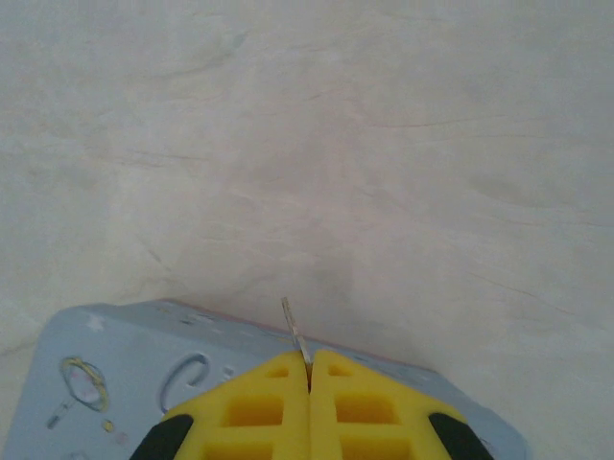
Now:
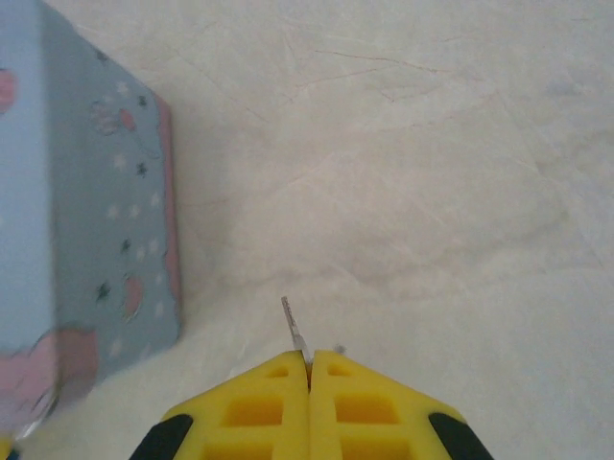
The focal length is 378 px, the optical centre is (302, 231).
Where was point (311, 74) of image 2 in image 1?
[457, 291]
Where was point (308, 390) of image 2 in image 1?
on the gripper
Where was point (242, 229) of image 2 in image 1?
hidden
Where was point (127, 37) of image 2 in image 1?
[291, 218]
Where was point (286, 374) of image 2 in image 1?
on the gripper
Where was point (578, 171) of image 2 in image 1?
out of view
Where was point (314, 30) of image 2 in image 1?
[465, 252]
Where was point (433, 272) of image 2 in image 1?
out of view
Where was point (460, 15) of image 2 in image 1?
[592, 269]
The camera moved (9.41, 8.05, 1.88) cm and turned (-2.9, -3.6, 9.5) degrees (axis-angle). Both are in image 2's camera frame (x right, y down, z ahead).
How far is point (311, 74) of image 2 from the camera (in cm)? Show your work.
Match in image 1: (457, 291)
Lens distortion: small
Corrected for the turn = (457, 291) rotated by (2.9, 3.6, -9.5) degrees = (491, 244)
Parallax in x = 491 − 311 = 180 px
Pixels from centre = 491 − 302 = 189 px
Depth = (focal length × move right − pixels from centre × move ahead) / parallax = (378 × 9.41 − 189 × 1.88) / 180 = (3556.98 − 355.32) / 180 = 3201.66 / 180 = 17.8 cm
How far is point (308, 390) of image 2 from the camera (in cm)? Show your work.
Match in image 1: it moves with the camera, so can't triangulate
Depth ≈ 7.2 cm
